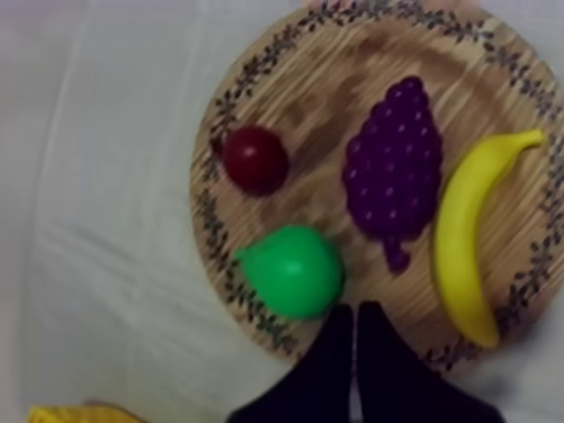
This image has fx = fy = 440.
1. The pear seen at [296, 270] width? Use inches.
2.7
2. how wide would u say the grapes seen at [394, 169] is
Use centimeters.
6.6
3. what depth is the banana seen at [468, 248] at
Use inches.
11.4
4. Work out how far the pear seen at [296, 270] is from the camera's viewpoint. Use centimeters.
29.6
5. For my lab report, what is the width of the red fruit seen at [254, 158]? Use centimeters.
4.8
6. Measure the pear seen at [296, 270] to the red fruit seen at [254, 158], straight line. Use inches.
3.6
